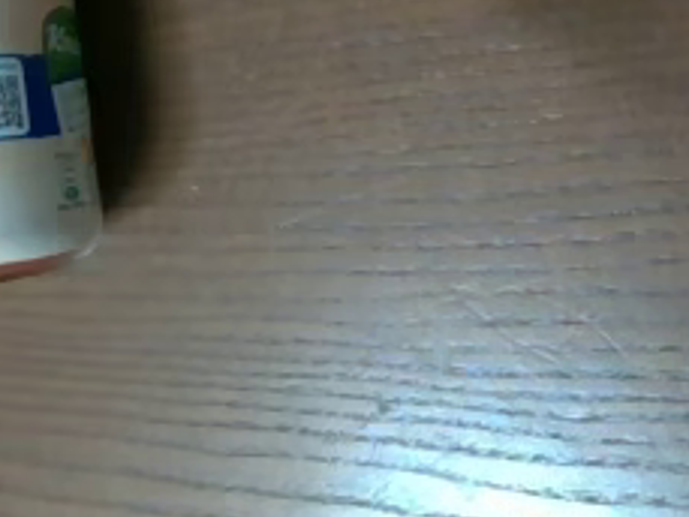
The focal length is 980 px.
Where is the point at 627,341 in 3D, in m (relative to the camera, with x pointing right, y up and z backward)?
(0.057, -0.016, -0.199)

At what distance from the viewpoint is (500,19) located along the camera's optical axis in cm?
19.6

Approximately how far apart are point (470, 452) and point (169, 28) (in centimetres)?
11.6

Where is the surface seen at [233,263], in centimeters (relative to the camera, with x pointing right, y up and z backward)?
(-2.6, -0.1, -22.5)

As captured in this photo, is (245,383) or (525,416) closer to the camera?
(525,416)

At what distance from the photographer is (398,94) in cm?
20.6

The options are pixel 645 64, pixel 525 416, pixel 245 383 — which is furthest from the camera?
pixel 245 383

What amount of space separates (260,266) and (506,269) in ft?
0.18

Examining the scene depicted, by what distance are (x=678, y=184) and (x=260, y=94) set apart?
90 millimetres

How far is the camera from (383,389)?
218 millimetres

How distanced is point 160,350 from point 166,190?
0.127 ft

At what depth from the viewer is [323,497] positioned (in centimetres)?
22.8

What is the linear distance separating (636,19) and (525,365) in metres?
0.07

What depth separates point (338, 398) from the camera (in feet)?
0.73

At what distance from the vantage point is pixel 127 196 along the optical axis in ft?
0.76

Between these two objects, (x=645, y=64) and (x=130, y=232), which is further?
(x=130, y=232)

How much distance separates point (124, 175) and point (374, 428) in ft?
0.27

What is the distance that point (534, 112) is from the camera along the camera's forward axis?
0.20 metres

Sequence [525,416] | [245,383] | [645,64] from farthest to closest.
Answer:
[245,383]
[525,416]
[645,64]

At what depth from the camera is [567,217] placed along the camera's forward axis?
0.20 meters

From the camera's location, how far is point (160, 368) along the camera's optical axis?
23.7 cm

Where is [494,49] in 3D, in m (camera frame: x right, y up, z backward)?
(0.031, 0.043, -0.197)
